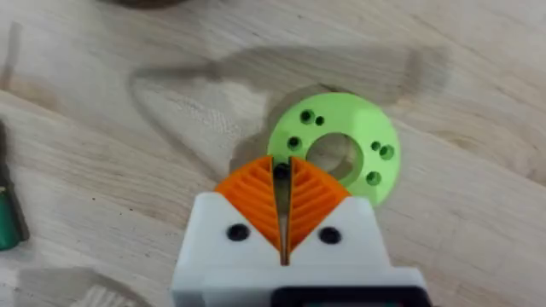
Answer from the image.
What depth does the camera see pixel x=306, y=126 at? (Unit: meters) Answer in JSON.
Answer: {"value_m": 0.199}
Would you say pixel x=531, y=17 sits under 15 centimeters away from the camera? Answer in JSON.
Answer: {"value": false}
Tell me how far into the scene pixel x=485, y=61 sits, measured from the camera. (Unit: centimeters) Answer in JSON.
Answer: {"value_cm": 21.6}
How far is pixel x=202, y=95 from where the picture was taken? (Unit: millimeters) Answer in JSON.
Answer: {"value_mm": 214}
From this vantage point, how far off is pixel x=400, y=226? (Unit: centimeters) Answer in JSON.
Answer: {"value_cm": 23.5}
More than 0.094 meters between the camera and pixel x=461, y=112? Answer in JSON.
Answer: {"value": true}
